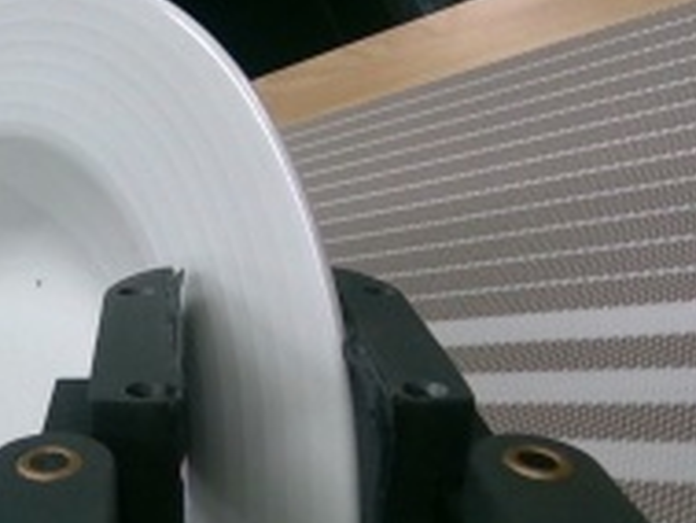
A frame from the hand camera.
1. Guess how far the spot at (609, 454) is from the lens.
That's 8.8 in.
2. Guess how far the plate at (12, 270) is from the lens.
That's 6.5 in.
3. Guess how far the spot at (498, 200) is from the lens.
That's 12.4 in.
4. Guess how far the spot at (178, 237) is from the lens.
That's 3.7 in.
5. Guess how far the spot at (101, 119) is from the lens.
That's 4.5 in.
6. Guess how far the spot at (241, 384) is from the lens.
That's 3.3 in.
